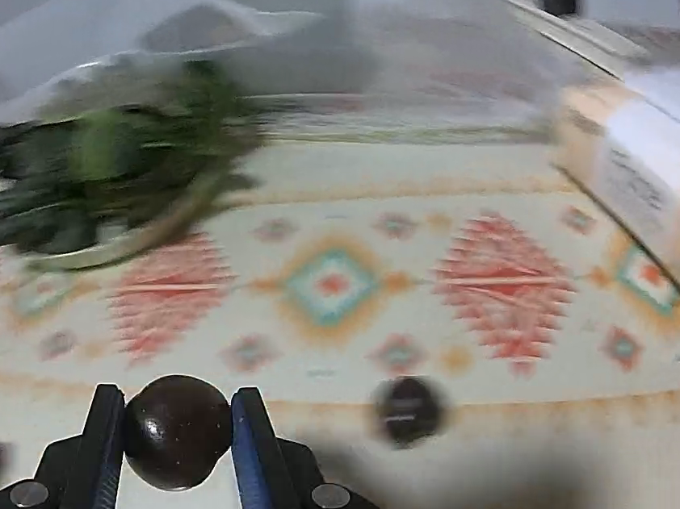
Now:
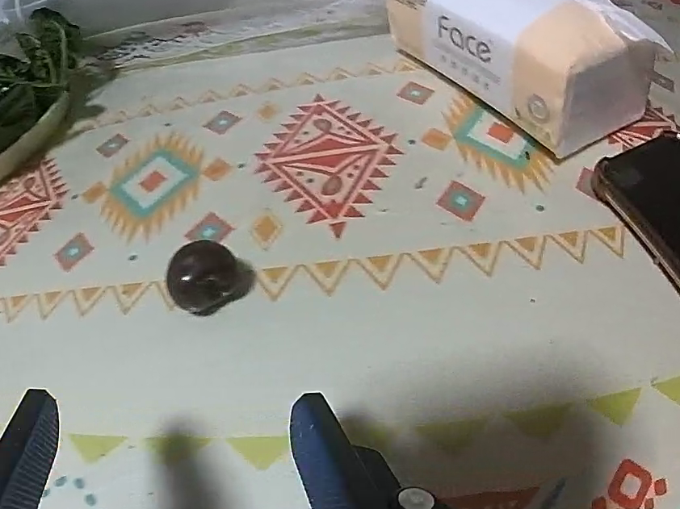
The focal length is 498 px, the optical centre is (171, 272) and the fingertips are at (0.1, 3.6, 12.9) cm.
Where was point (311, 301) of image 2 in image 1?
[500, 442]
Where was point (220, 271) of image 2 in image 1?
[430, 409]
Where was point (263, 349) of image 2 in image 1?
[459, 489]
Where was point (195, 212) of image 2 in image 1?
[381, 330]
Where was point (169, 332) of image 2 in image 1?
[366, 462]
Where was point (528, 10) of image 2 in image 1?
out of view
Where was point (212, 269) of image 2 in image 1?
[426, 408]
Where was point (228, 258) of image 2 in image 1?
[439, 400]
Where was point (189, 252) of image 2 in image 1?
[412, 391]
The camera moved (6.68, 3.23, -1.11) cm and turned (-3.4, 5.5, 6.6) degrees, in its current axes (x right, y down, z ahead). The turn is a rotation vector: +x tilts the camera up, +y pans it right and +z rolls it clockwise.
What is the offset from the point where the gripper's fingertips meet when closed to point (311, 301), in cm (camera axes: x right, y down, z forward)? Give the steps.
Match in image 1: (500, 442)
Lens distortion: too large to triangulate
Estimated depth ≈ 18.1 cm
Right of the camera = (x - centre x) · depth / focal length = (311 - 171) · 18.1 / 498 = 5.1 cm
Down from the camera = (y - centre y) · depth / focal length = (301 - 272) · 18.1 / 498 = 1.1 cm
From the fingertips = (right, down, depth) - fingertips = (5.1, 1.1, 18.1) - (0.1, 3.6, 12.9) = (5.0, -2.5, 5.2) cm
Between the fingers? no
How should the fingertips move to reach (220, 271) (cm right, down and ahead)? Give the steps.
Match in image 1: (430, 409)
Lens distortion: too large to triangulate
Estimated depth ≈ 18.2 cm
Right of the camera = (x - centre x) · depth / focal length = (220 - 171) · 18.2 / 498 = 1.8 cm
Down from the camera = (y - centre y) · depth / focal length = (271 - 272) · 18.2 / 498 = 0.0 cm
From the fingertips = (right, down, depth) - fingertips = (1.8, 0.0, 18.2) - (0.1, 3.6, 12.9) = (1.7, -3.6, 5.3) cm
Between the fingers? no
